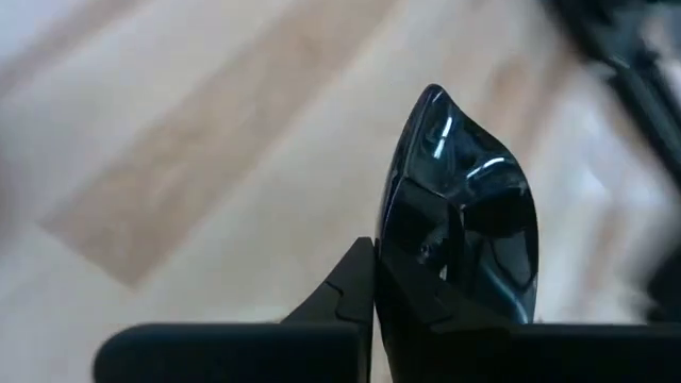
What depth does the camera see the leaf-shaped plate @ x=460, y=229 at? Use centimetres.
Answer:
Close to 12 centimetres.
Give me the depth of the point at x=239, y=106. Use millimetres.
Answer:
I'd estimate 181 millimetres.
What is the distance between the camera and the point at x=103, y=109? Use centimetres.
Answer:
15 centimetres or so.
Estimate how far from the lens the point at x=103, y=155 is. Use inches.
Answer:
I'd estimate 6 inches.
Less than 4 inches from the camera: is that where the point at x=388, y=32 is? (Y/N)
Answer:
N
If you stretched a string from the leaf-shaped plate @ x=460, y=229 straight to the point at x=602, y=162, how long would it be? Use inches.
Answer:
About 12 inches.
